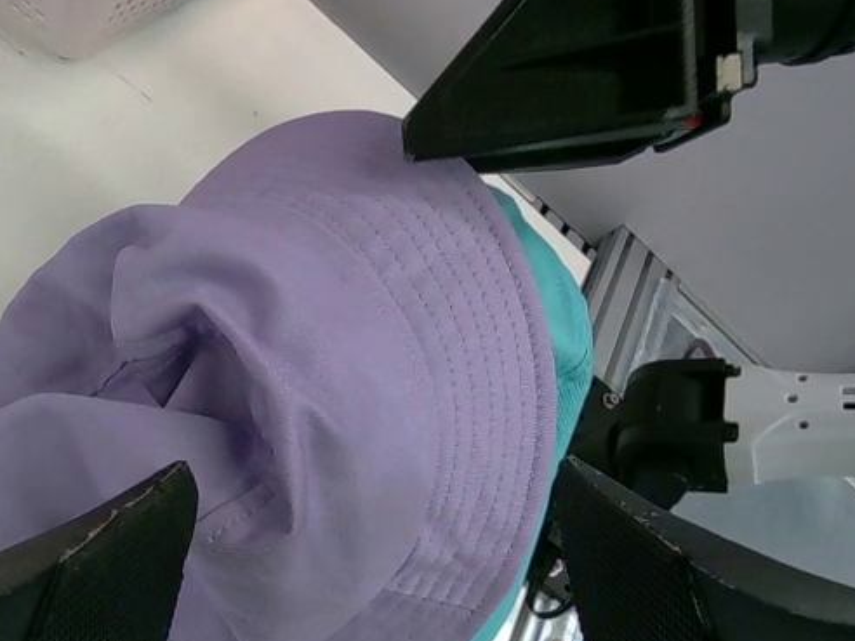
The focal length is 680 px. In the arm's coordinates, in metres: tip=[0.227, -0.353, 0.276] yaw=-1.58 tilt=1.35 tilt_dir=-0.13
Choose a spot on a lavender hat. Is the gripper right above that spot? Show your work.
Lavender hat: at (324, 372)
Going straight down, the gripper lands at: (311, 513)
Gap right in the picture ≈ -0.002 m
Gap up in the picture ≈ 0.035 m
Picture right, in the arm's axes = (cos(yaw), sin(yaw)) = (cos(-1.58), sin(-1.58)) = (-0.009, -1.000)
Picture up, in the arm's axes = (-sin(yaw), cos(yaw)) = (1.000, -0.009)
Move = gap right * picture right + gap up * picture up = -0.002 * (-0.009, -1.000) + 0.035 * (1.000, -0.009) = (0.035, 0.002) m
New position = tip + move = (0.227, -0.353) + (0.035, 0.002) = (0.262, -0.351) m
Distance to move = sqrt(0.035^2 + 0.002^2) = 0.035 m
Lined up (within 0.02 m)? 0.035 >= 0.02, so no
